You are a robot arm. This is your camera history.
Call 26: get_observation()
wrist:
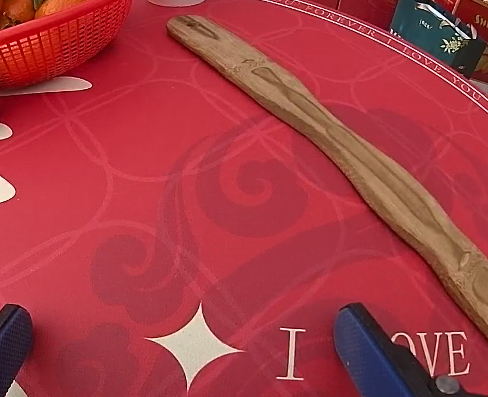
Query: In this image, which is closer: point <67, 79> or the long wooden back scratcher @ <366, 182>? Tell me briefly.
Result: Closer: the long wooden back scratcher @ <366, 182>
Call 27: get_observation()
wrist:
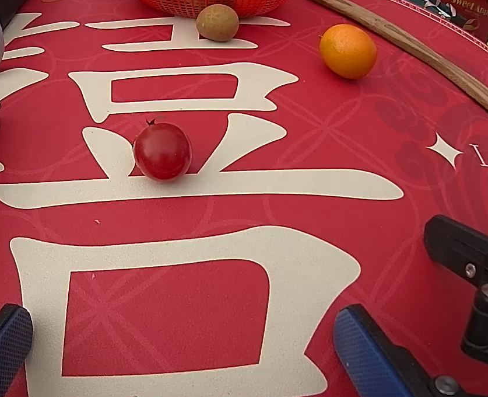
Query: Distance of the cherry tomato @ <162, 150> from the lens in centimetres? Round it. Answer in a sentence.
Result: I'd say 13 cm.
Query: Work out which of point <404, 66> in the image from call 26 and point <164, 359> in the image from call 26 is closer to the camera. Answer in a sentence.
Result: Point <164, 359> in the image from call 26 is closer to the camera.
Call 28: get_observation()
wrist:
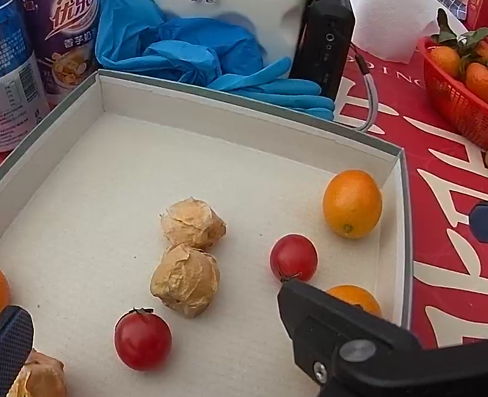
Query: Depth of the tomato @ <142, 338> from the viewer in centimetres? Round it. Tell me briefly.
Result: Around 12 cm.
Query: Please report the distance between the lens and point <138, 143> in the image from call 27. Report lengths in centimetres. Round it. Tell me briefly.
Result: Roughly 13 cm.
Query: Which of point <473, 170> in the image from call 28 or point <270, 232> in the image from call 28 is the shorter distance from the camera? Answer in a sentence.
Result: I'd say point <270, 232> in the image from call 28.
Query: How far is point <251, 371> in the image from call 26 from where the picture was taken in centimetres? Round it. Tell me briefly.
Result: Close to 11 cm.
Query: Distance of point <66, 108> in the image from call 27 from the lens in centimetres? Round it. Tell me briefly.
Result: Roughly 17 cm from the viewpoint.
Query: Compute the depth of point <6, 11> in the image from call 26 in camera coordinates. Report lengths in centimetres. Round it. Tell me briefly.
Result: Close to 16 cm.
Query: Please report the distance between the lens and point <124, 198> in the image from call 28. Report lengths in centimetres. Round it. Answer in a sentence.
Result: I'd estimate 20 cm.
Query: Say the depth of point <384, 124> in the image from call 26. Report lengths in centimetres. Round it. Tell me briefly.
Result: Approximately 19 cm.
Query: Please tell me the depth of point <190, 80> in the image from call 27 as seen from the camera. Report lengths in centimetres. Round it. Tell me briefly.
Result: 19 cm.
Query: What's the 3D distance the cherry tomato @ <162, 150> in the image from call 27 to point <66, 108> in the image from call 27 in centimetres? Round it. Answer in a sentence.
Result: It's about 8 cm.
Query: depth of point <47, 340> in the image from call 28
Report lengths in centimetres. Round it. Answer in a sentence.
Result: The depth is 14 cm.
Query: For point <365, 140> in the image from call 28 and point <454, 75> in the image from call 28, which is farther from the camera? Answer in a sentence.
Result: The more distant is point <454, 75> in the image from call 28.
